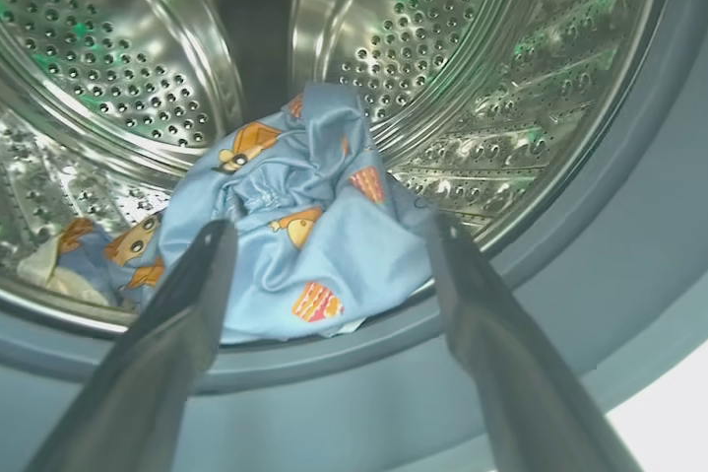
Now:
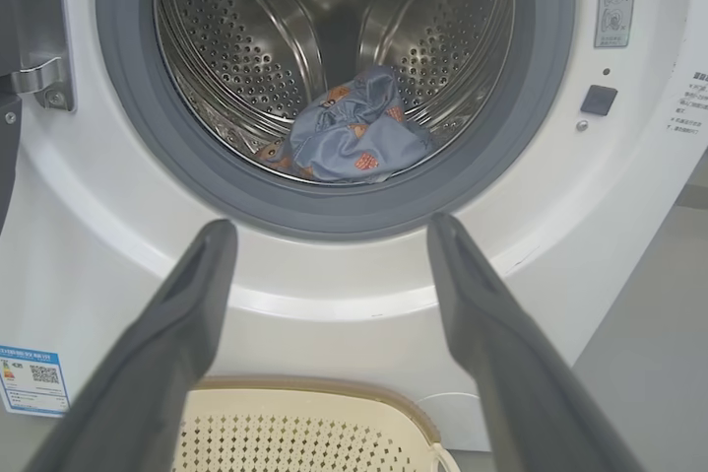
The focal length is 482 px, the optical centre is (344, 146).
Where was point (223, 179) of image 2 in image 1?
out of view
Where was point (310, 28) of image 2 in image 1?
[207, 7]
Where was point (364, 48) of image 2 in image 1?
[299, 39]
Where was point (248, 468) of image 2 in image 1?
out of view
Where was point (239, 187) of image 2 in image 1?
out of view
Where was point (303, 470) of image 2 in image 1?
out of view
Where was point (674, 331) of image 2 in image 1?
hidden
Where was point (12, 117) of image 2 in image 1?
out of view
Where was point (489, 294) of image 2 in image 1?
on the gripper
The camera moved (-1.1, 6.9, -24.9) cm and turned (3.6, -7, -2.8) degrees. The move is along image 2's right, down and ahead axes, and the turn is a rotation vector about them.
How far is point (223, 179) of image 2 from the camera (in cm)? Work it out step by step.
Same point in image 1: out of view, so can't triangulate
Depth ≈ 38.8 cm
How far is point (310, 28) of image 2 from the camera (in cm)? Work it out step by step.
Same point in image 1: (207, 7)
Lens distortion: small
With the camera's turn undone = (207, 7) rotated by (-3.6, 7, 2.8) degrees = (276, 38)
Disparity in x = 276 - 310 = -34 px
Pixels from centre = 276 - 344 = -68 px
Depth = (focal length × move right - pixels from centre × move ahead) / disparity = (482 × (-1.1) - (-68) × (-24.9)) / (-34) = (-530.2 - 1693.2) / (-34) = -2223.4 / (-34) = 65.4 cm
